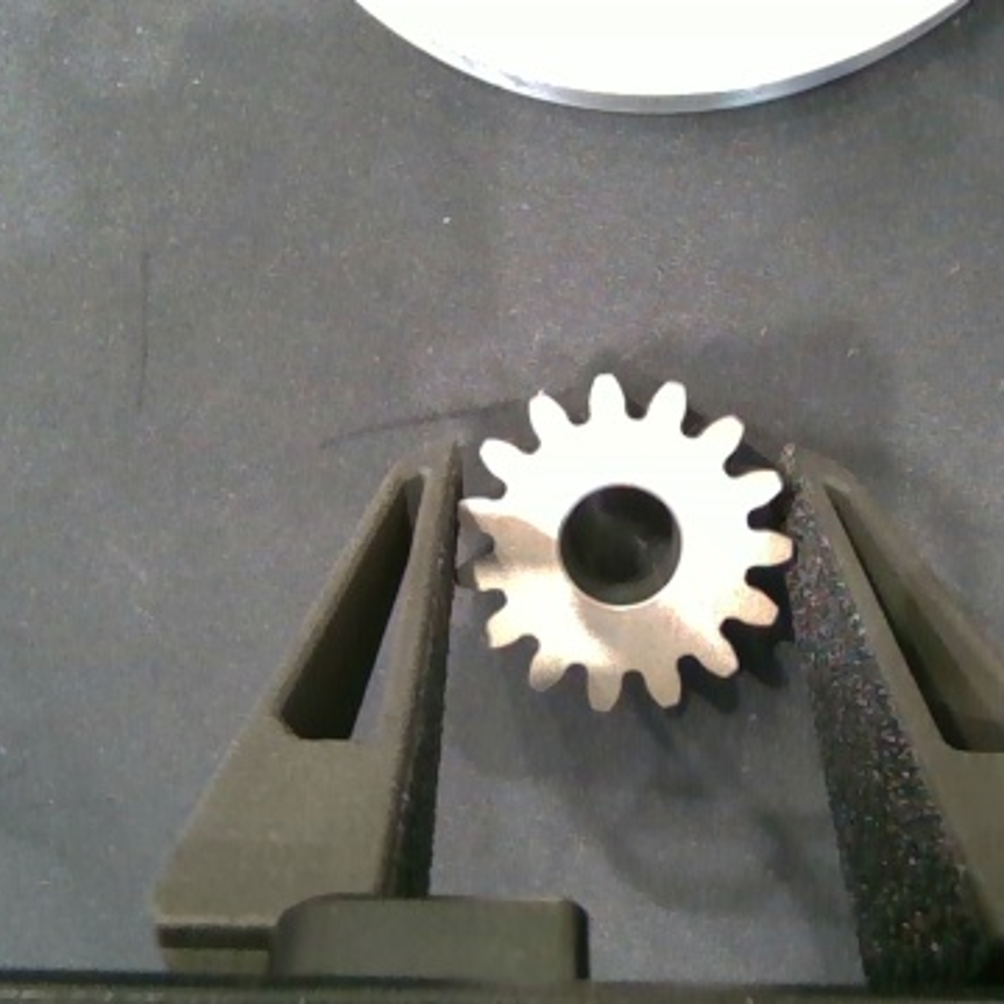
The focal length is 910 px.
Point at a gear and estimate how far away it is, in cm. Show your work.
Position in the image: (631, 545)
Edges: (608, 377), (647, 690)
Size in pixels = sqrt((647 - 608)^2 + (690 - 377)^2) = 315 px
True size ≈ 4.1 cm
Depth = focal length * true size / size in pixels = 910 * 4.1 / 315 = 11.8 cm
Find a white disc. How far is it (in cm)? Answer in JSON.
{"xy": [592, 54], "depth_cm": 12.2}
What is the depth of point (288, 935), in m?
0.061
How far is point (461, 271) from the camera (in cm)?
13.4
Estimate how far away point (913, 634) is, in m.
0.094
